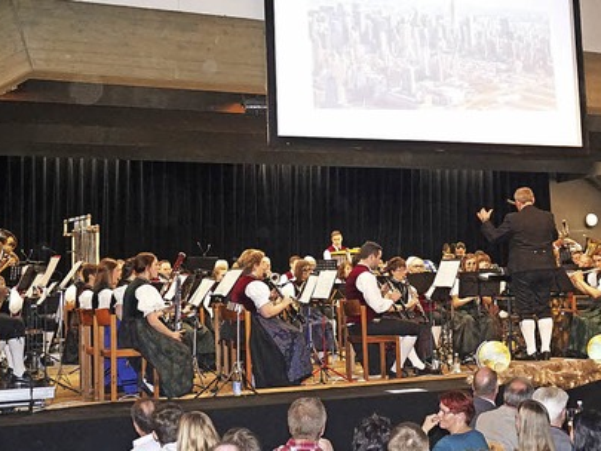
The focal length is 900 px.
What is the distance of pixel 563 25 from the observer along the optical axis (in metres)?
8.99

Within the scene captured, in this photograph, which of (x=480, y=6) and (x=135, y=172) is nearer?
(x=480, y=6)

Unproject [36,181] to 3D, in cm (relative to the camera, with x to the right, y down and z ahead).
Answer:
(-416, -69, 1463)

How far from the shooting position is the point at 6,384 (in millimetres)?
7347

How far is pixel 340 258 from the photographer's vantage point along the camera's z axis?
11.9 meters

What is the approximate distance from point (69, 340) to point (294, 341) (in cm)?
372

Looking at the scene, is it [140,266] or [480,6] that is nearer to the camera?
[140,266]

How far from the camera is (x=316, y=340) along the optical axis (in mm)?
9710

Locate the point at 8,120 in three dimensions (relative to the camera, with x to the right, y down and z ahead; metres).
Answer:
(-3.74, -1.34, 11.91)

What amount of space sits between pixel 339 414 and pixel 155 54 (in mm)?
3830

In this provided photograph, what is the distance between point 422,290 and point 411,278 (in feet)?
0.47

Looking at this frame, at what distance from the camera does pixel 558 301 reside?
31.8ft

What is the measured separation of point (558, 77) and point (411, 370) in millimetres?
3273

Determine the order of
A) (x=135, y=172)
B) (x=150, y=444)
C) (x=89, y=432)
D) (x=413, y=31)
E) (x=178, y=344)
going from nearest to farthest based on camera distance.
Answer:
(x=150, y=444) → (x=89, y=432) → (x=178, y=344) → (x=413, y=31) → (x=135, y=172)

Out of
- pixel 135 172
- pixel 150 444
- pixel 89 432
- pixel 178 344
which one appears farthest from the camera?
pixel 135 172

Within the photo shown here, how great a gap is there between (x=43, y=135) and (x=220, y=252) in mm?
3990

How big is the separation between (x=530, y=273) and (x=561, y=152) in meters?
1.61

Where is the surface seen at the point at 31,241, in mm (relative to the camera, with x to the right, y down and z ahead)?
(-4200, 245, 14520)

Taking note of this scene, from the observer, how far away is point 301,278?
8.99m

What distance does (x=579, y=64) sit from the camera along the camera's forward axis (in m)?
8.93

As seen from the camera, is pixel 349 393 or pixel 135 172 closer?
pixel 349 393

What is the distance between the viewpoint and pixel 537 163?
16646 millimetres

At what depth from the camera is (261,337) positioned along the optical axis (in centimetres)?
758
